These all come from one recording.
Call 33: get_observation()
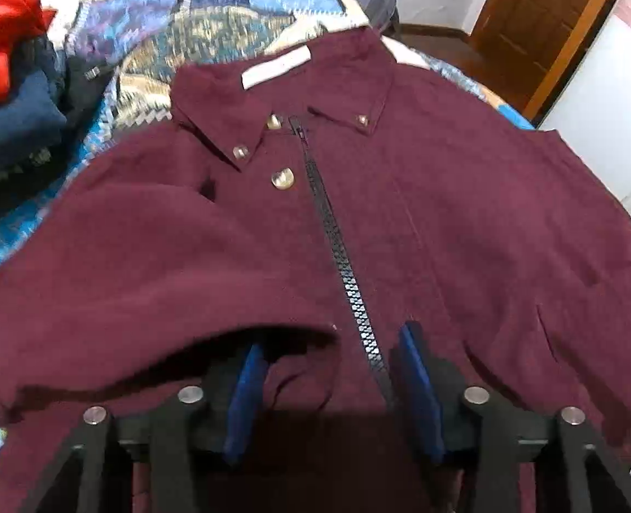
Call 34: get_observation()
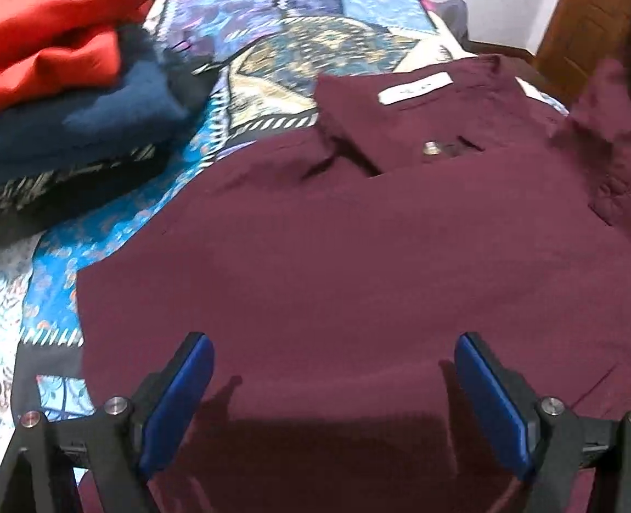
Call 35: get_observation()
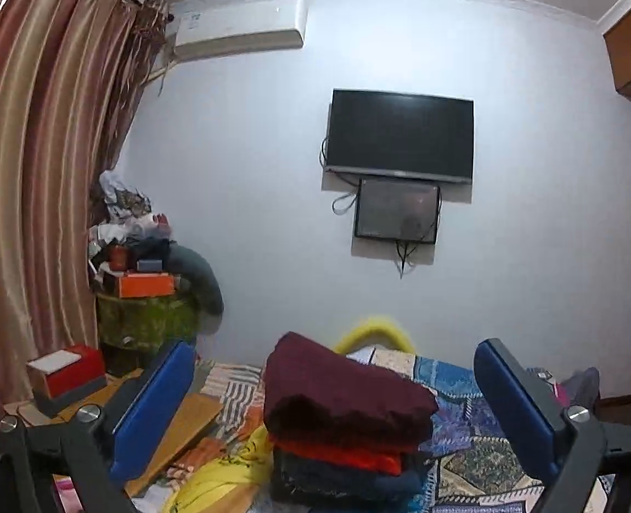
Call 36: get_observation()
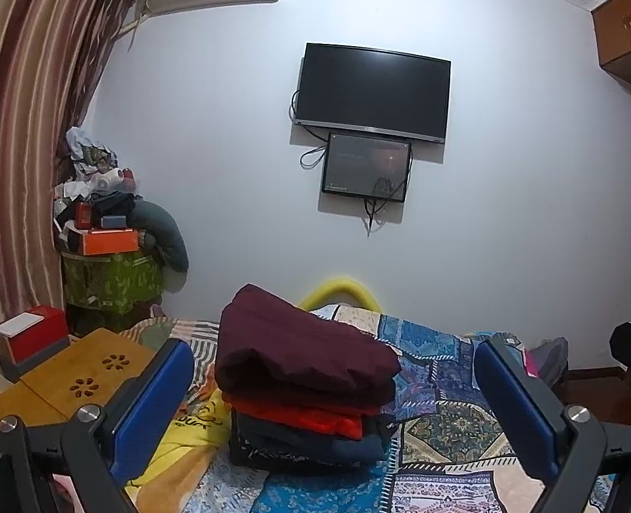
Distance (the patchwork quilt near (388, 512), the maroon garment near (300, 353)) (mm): 279
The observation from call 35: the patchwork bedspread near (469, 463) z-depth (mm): 517
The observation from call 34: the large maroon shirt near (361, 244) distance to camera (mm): 186
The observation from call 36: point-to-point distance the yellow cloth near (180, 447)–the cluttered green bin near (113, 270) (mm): 1173
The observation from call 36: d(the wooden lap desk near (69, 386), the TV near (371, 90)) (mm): 1636
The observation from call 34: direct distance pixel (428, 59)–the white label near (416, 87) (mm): 63
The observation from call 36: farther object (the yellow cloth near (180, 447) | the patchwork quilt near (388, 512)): yellow cloth
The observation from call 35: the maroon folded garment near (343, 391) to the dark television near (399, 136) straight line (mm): 1374
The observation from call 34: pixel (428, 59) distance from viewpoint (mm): 286
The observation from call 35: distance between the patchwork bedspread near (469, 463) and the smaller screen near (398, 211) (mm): 1224
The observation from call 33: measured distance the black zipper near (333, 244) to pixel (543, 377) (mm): 114
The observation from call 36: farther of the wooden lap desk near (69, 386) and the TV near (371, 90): TV
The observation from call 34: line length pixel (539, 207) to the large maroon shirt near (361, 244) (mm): 114
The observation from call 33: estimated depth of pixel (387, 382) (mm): 127
